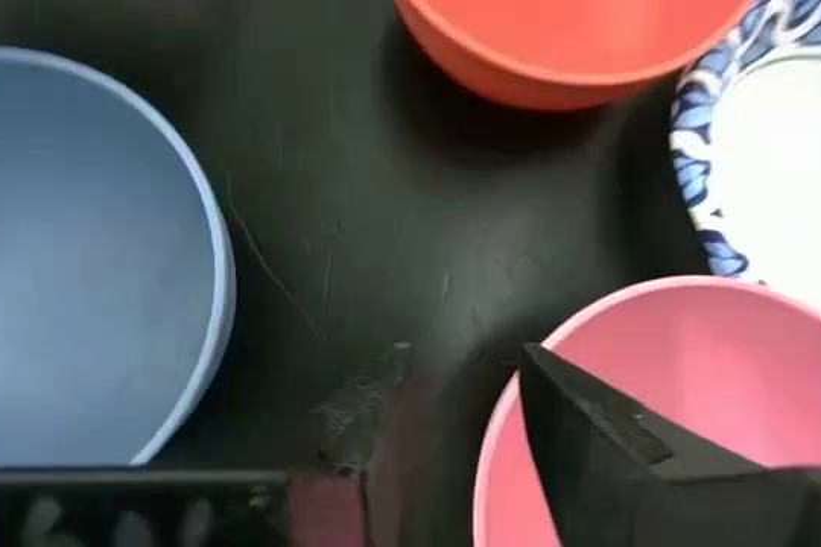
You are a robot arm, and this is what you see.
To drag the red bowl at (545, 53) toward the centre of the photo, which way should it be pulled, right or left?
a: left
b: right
a
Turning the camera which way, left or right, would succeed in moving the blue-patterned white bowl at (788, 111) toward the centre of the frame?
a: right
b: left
a
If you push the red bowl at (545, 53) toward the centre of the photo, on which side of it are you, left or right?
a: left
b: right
b
